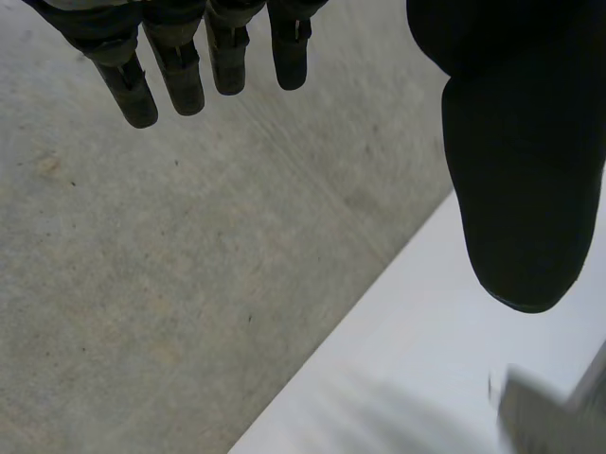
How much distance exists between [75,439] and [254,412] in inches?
8.24

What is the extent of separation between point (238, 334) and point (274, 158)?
0.250m

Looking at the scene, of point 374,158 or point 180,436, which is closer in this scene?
point 180,436

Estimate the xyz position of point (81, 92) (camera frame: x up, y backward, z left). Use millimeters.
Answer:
(173, -460, 277)

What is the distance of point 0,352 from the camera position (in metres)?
0.410

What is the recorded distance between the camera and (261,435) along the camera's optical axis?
45.0 centimetres

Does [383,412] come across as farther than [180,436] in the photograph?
No

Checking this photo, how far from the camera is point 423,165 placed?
2.044ft

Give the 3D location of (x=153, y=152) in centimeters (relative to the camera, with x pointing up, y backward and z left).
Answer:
(10.1, -48.2, 19.5)

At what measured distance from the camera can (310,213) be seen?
1.796 feet

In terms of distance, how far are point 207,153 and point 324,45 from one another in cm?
25.8

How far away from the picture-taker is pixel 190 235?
48.8 centimetres

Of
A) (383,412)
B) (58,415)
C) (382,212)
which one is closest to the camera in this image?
(383,412)

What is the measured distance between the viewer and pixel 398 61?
2.051 ft

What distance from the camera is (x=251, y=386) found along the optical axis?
1.629 ft

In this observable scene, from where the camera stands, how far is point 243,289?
505mm

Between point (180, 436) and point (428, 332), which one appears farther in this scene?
point (180, 436)

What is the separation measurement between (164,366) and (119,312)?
0.087 meters

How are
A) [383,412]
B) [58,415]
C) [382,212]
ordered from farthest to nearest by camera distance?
[382,212], [58,415], [383,412]

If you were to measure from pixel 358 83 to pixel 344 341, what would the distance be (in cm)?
39.9

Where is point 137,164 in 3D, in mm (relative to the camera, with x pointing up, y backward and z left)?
(85, -474, 213)

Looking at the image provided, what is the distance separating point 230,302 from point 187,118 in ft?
0.834

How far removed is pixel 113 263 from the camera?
455mm
